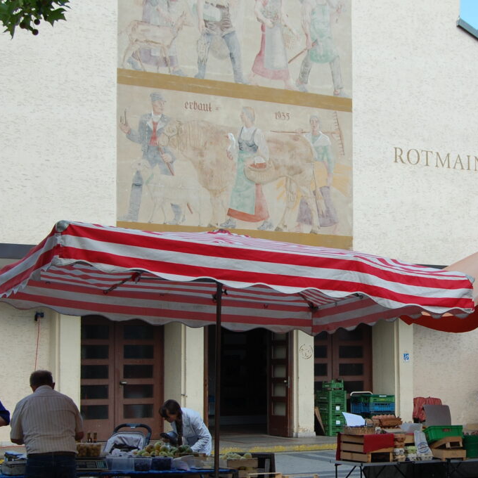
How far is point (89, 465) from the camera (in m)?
9.156
